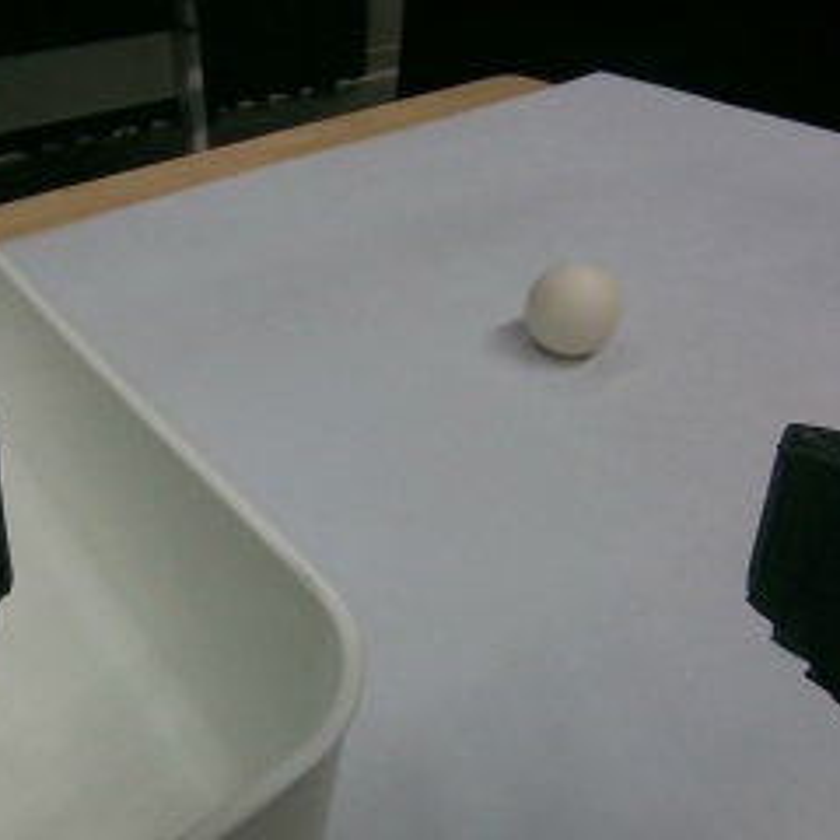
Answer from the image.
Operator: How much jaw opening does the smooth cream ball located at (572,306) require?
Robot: 0.038 m.
